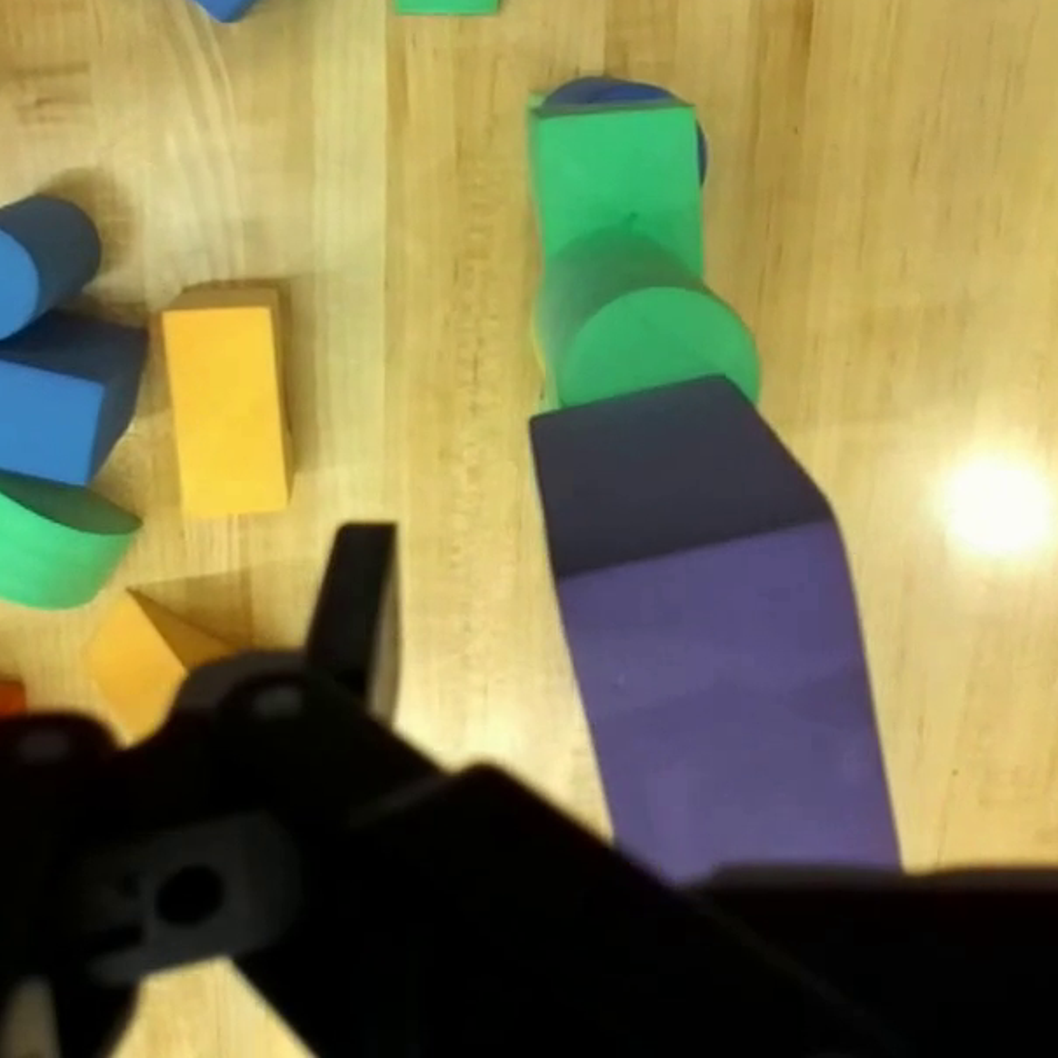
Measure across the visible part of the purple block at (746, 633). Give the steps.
True size ≈ 3.5 cm
Edge pixels: (575, 668), (856, 612)
Size in the image = sqrt((856 - 575)^2 + (668 - 612)^2) = 287 px
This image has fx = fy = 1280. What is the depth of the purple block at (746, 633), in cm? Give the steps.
Distance = focal length * true size / size in the image = 1280 * 3.5 / 287 = 15.6 cm
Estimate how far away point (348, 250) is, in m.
0.481
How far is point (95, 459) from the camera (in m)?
0.426
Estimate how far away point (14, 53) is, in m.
0.453
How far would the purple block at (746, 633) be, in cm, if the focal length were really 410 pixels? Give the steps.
Distance = focal length * true size / size in the image = 410 * 3.5 / 287 = 5.0 cm
